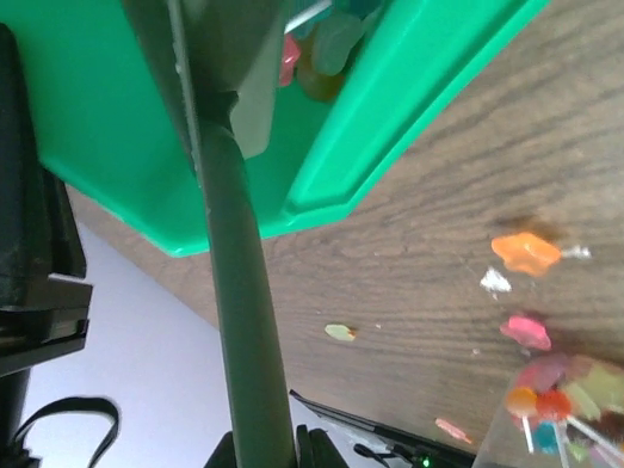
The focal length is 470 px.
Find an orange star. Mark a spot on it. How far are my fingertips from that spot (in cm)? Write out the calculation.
Where the fingertips would meet: at (275, 454), depth: about 9.5 cm
Orange star: at (525, 253), depth: about 16.6 cm
Forward = object depth - fingertip depth = 16.6 - 9.5 = 7.1 cm
Right of the fingertips: about 9.1 cm
Down from the fingertips: about -4.6 cm
Total distance = sqrt(forward^2 + right^2 + down^2) = sqrt(7.1^2 + 9.1^2 + (-4.6)^2) = 12.4 cm
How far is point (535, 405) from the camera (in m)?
0.215
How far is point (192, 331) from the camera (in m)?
0.712
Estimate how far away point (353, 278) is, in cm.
27.9
